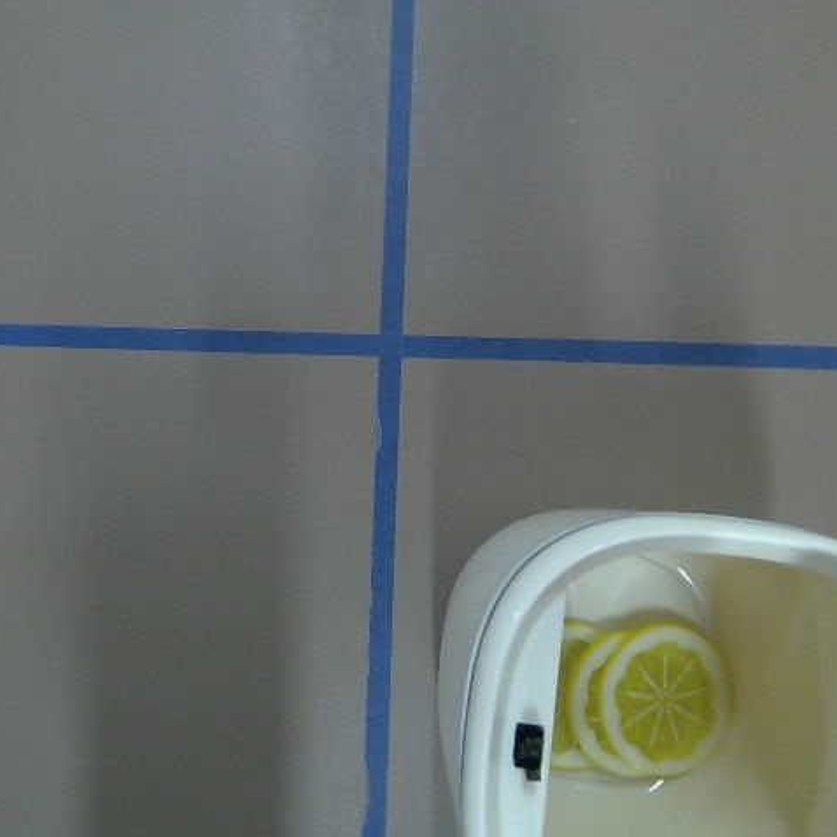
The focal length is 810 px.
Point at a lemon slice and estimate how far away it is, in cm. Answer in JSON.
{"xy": [664, 690], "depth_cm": 33.2}
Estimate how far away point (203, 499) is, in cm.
36.0
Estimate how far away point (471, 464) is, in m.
0.357
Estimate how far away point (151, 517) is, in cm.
36.1
